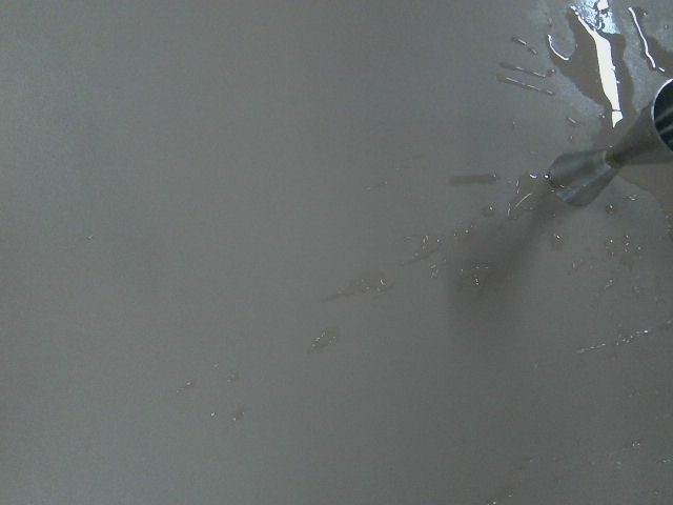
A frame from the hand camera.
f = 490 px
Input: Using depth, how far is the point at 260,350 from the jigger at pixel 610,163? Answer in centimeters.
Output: 26 cm
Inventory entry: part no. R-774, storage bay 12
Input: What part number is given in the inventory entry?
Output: The part number is R-774.
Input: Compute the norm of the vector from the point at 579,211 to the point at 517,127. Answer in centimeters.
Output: 8 cm
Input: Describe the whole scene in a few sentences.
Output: A plain grey surface fills almost the entire view, with scattered drops and streaks of liquid on it. A metal, hourglass-shaped jigger is partly visible at the right edge. A shiny wet patch reflects light near the top right corner.
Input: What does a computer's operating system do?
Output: It manages the computer's hardware and lets other programs run on it.
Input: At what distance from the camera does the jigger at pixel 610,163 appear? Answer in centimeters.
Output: 31 cm
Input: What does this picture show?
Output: It shows a metal double-ended cup at the right side of a wet, mostly empty grey surface.
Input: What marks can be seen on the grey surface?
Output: It is marked with scattered wet droplets, smears and streaks.
